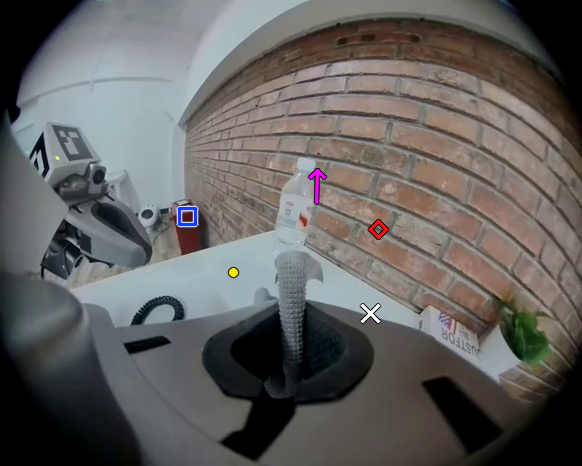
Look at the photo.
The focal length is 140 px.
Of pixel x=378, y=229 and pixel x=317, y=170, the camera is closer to pixel x=378, y=229.
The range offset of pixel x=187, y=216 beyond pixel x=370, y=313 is 72 cm.
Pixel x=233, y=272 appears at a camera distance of 26 cm.
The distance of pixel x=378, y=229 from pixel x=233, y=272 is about 32 cm.
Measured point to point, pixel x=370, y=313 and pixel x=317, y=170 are 35 cm apart.
